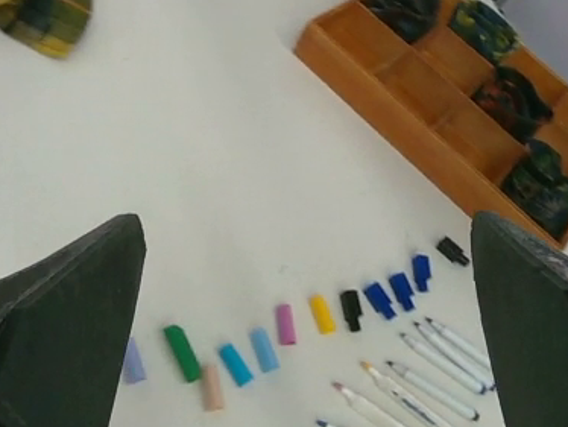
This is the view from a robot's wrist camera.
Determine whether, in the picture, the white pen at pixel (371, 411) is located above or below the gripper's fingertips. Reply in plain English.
The white pen at pixel (371, 411) appears below the gripper's fingertips in the picture.
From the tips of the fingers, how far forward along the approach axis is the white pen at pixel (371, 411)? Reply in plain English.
0.051m forward.
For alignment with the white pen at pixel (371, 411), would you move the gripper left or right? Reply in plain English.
Easy: right.
